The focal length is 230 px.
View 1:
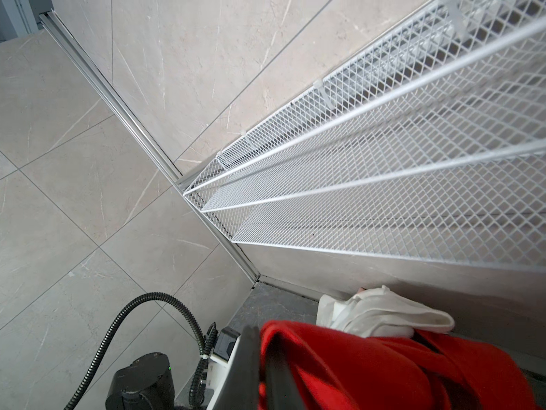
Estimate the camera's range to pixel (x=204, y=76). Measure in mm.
376 millimeters.
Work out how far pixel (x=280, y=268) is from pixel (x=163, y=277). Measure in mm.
367 millimeters.
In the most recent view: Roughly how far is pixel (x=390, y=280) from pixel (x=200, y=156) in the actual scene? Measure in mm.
488 millimeters.
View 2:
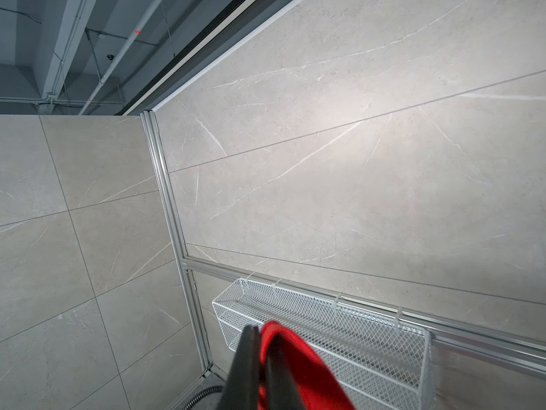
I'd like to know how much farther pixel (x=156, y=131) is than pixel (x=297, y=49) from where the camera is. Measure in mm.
372 millimeters.
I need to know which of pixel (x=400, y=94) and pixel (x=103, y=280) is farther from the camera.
Pixel (x=103, y=280).
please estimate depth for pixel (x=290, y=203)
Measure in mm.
499 millimeters.
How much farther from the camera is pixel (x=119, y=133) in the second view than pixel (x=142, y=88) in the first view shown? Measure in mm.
196 millimeters.
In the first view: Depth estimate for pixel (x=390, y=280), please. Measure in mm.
420 millimeters.
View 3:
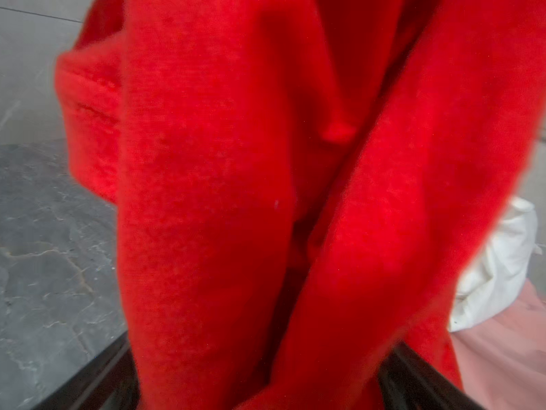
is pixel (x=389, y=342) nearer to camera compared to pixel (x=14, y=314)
Yes.
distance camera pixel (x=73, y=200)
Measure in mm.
314 millimeters.
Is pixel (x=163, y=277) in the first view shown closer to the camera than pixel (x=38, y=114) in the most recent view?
No.
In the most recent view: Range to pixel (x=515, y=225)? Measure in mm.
261 millimeters.
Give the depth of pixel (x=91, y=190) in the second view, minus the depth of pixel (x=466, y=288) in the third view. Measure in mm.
397 millimeters.
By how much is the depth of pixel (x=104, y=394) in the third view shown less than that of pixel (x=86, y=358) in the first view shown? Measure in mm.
515 millimeters.
